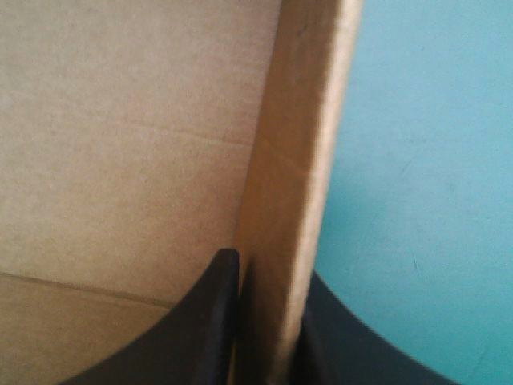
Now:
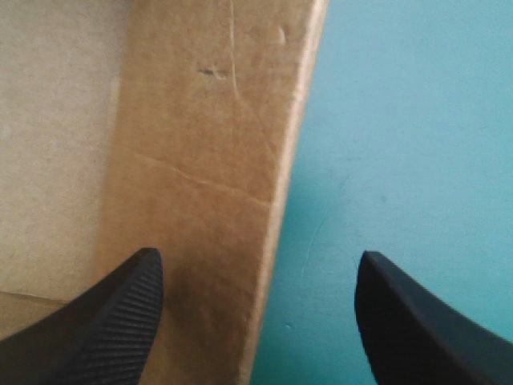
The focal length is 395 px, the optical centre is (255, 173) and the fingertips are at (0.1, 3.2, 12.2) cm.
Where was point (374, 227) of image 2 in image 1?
[439, 220]
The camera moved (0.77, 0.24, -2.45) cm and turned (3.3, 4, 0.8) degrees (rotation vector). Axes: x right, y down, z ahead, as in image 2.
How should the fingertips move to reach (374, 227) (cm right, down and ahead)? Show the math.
In image 1: (439, 220)
Lens distortion: small
Without the rotation = (439, 220) rotated by (-3.3, -4, -0.8) degrees = (409, 239)
Parallax in x = 409 − 374 = 35 px
Pixels from centre = 409 − 255 = 154 px
Depth = (focal length × move right − pixels from centre × move ahead) ÷ parallax = (395 × 0.77 − 154 × (-2.45)) ÷ 35 = (304.15 − (-377.3)) ÷ 35 = 681.45 ÷ 35 = 19.5 cm
Right of the camera = (x − centre x) × depth ÷ focal length = (374 − 255) × 19.5 ÷ 395 = 5.9 cm
Down from the camera = (y − centre y) × depth ÷ focal length = (227 − 173) × 19.5 ÷ 395 = 2.7 cm
Offset = (right, down, depth) − fingertips = (5.9, 2.7, 19.5) − (0.1, 3.2, 12.2) = (5.8, -0.5, 7.3) cm
Would the fingertips close on that exact spot? no
